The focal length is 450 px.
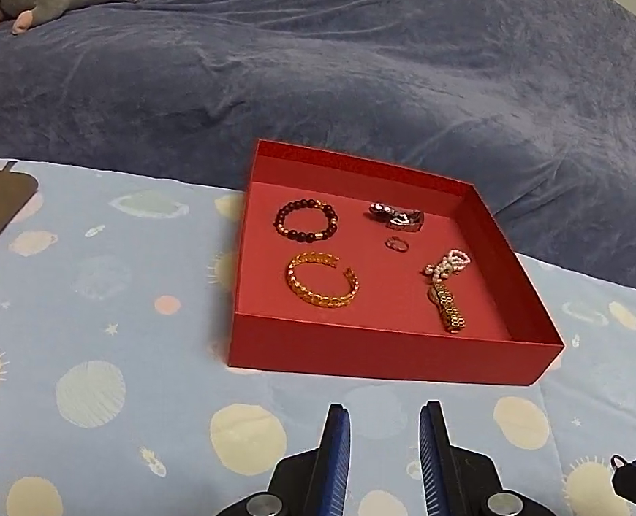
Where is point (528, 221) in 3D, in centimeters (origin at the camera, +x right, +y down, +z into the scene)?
(44.8, -8.7, 90.2)

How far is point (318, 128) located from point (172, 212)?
49.0 centimetres

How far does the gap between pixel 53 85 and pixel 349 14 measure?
722mm

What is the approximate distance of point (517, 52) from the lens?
112.1 cm

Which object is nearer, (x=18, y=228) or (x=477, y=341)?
(x=477, y=341)

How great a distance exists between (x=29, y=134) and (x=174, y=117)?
1.087 ft

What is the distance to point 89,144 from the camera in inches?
31.83

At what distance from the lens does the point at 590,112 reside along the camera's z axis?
111.2 centimetres

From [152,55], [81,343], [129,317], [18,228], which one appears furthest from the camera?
[152,55]

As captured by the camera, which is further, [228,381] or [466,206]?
[466,206]

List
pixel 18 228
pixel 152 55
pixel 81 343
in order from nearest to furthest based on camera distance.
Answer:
pixel 81 343
pixel 18 228
pixel 152 55

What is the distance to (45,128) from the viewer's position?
2.566 ft

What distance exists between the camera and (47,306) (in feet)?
0.931

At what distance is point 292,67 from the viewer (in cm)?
82.7

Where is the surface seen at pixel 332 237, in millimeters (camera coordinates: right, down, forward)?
(13, -19, 424)

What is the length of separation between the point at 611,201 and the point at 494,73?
477mm

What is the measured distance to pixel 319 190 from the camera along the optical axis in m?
0.477

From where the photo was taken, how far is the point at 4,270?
297 millimetres

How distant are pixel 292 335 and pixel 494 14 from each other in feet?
4.026

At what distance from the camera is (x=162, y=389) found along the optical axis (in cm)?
26.1

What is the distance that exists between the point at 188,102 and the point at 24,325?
24.53 inches

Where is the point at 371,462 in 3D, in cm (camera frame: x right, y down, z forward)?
(3.0, 12.3, 25.1)

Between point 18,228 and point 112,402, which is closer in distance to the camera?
point 112,402
